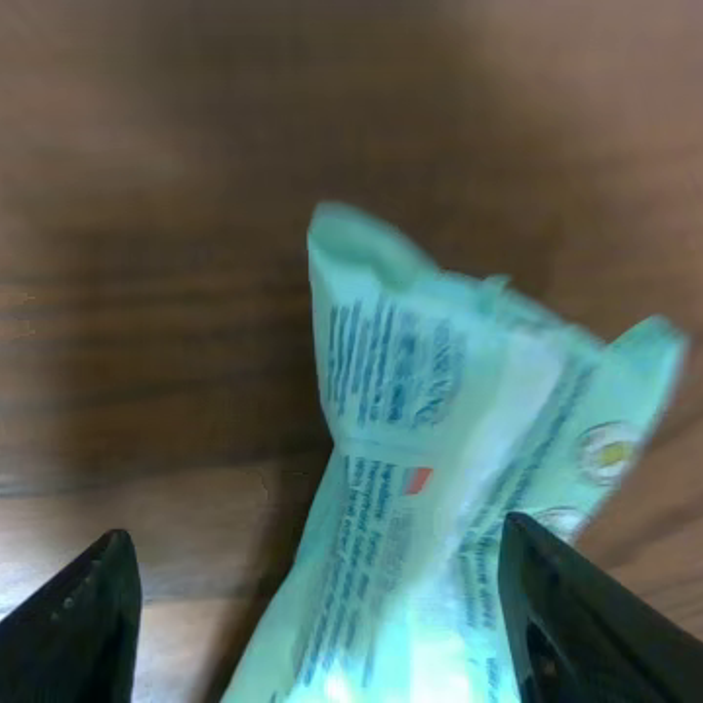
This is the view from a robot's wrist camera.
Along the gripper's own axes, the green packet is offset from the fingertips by 3.4 cm right, 1.4 cm up and 2.7 cm forward.
